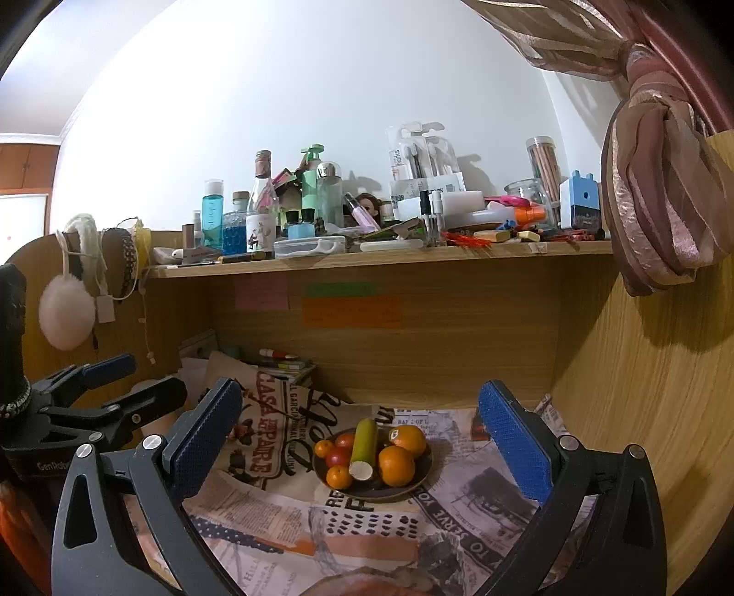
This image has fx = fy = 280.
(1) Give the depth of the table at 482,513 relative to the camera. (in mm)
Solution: 275 mm.
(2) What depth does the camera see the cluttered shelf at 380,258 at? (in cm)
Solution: 30.3 cm.
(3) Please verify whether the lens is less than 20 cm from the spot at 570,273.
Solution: No.
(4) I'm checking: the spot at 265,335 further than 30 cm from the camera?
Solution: Yes.
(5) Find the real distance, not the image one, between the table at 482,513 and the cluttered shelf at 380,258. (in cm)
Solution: 35.8 cm.
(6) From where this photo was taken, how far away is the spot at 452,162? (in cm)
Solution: 42.0 cm.
